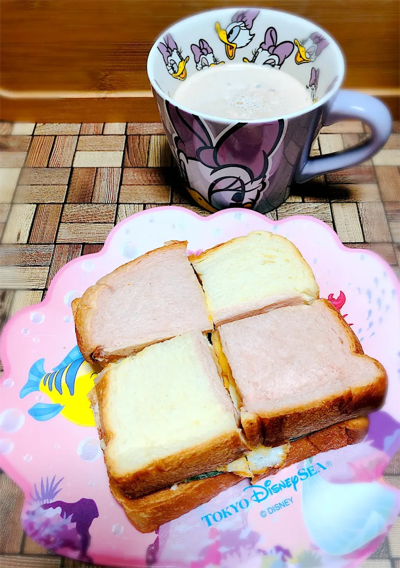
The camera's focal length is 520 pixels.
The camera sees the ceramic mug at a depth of 25 cm.
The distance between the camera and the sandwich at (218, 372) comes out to 24 cm.
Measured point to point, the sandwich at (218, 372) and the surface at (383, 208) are 14 cm apart.
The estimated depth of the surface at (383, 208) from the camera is 29 cm.
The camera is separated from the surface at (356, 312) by 26 cm.
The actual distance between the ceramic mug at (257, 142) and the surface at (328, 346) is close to 10 cm.
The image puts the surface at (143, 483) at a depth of 22 cm.
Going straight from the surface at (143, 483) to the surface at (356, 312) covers 13 cm.
